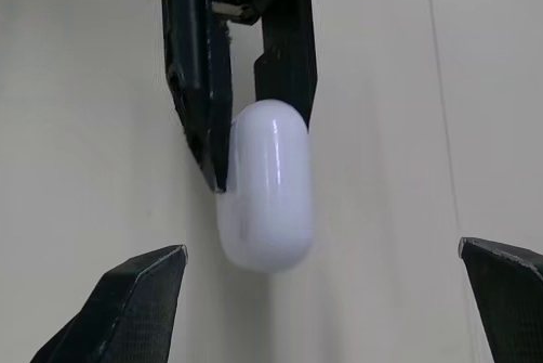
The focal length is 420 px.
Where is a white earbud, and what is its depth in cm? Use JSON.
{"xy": [264, 209], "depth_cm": 11.5}
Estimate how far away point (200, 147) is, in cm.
12.5
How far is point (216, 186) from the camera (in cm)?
12.2
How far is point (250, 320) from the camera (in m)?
0.235
